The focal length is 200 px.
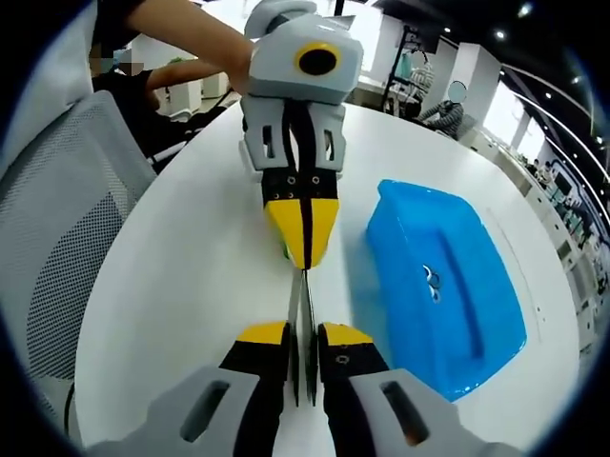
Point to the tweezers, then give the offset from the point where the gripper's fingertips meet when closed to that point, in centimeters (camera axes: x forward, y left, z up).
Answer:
(306, 315), offset (0.4, 0.4, 0.5)

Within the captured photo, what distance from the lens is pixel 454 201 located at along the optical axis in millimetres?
169

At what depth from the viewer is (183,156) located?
236mm

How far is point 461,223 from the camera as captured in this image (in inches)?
6.77

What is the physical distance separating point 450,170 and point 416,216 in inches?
11.32

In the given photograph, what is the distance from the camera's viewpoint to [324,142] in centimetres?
13.6

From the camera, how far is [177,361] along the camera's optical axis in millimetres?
91

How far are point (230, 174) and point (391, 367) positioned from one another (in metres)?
0.24

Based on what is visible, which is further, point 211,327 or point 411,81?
point 411,81

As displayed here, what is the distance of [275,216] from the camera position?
4.74 inches

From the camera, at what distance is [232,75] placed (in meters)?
0.14

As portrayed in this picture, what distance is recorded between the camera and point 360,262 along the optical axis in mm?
164

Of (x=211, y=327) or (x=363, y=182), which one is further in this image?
(x=363, y=182)

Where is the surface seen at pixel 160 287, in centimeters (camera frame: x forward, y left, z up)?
(12.1, 11.2, -4.2)

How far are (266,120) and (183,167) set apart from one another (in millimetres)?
166

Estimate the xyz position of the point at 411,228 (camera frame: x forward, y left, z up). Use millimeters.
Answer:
(191, -109, 5)

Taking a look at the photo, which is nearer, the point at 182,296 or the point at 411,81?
the point at 182,296

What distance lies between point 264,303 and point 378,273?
9.3 centimetres
